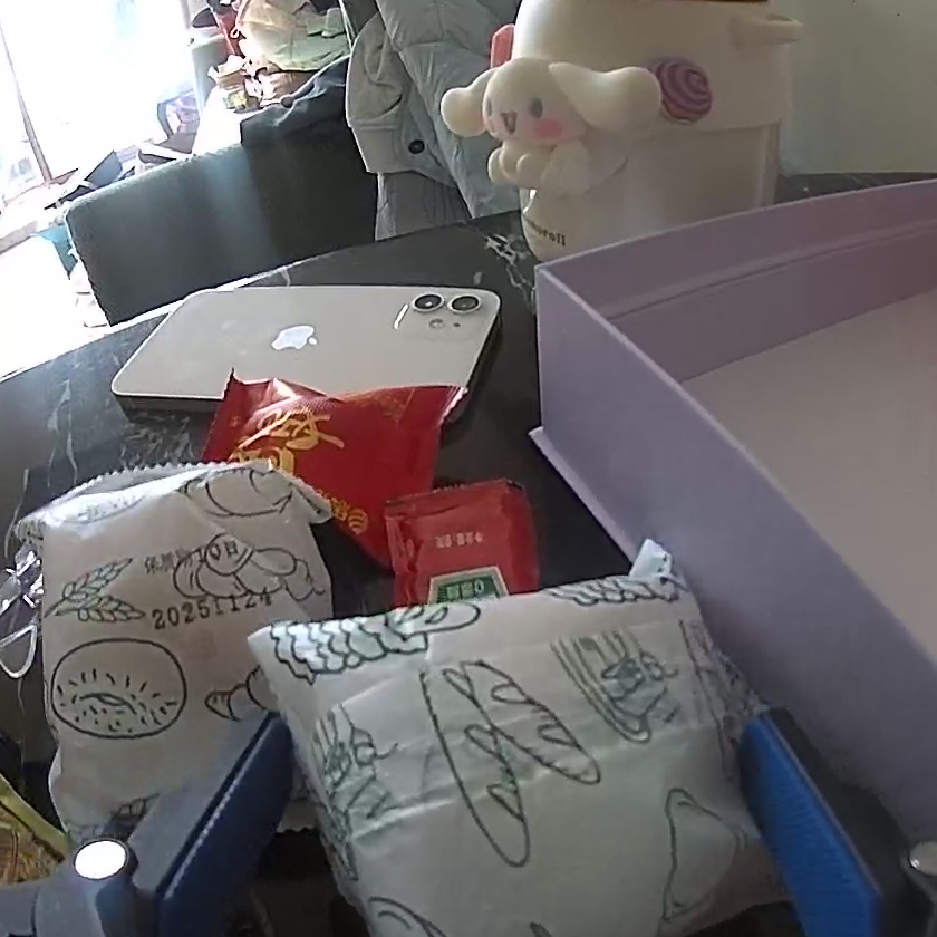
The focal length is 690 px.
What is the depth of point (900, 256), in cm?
22.2
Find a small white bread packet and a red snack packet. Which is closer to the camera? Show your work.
Small white bread packet: at (518, 771), depth ≈ 9.6 cm
Red snack packet: at (462, 543), depth ≈ 17.0 cm
Depths: 9.6 < 17.0
Closer to the camera: small white bread packet
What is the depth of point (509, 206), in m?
0.65
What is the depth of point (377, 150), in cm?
69.3
